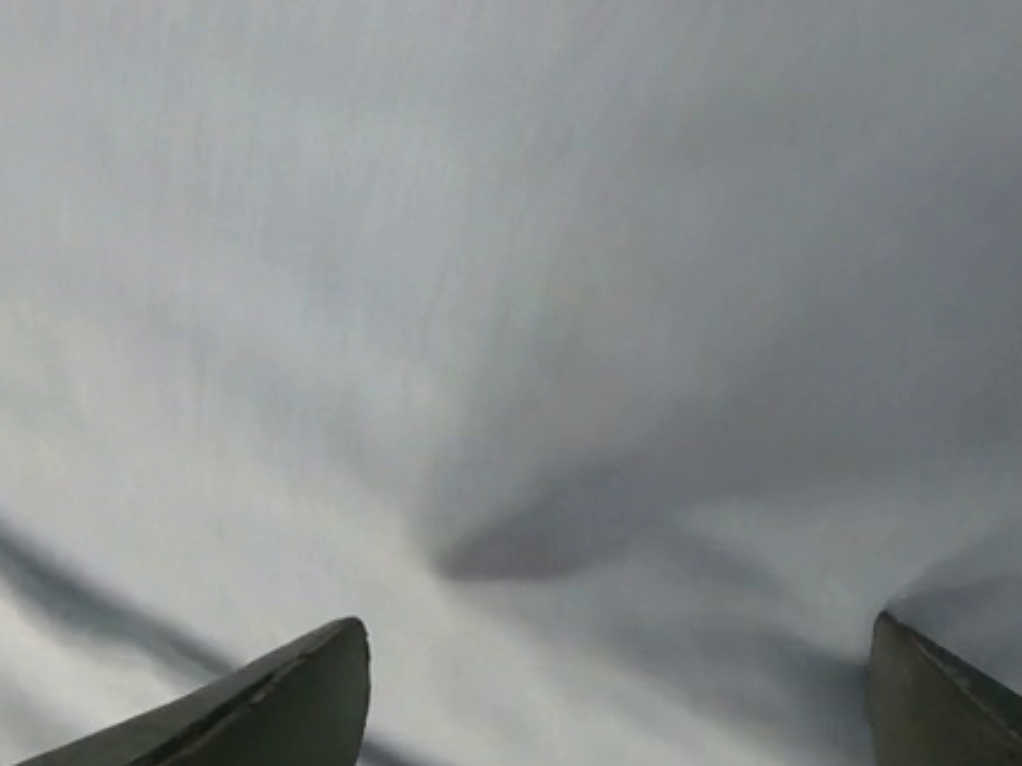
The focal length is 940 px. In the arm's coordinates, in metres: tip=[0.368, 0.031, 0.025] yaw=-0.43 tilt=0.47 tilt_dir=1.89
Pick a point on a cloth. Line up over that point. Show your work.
Cloth: pixel (599, 326)
Where the gripper would land: (646, 593)
Offset right in the picture ≈ -0.007 m
Offset up in the picture ≈ 0.046 m
Picture right, in the arm's axes = (cos(yaw), sin(yaw)) = (cos(-0.43), sin(-0.43)) = (0.909, -0.417)
Picture up, in the arm's axes = (-sin(yaw), cos(yaw)) = (0.417, 0.909)
Move = offset right * picture right + offset up * picture up = -0.007 * (0.909, -0.417) + 0.046 * (0.417, 0.909) = (0.013, 0.045) m
Target = tip + move = (0.368, 0.031) + (0.013, 0.045) = (0.381, 0.076) m
Distance to move = sqrt(0.013^2 + 0.045^2) = 0.047 m
Lined up before moving (within 0.02 m)? 0.047 >= 0.02, so no
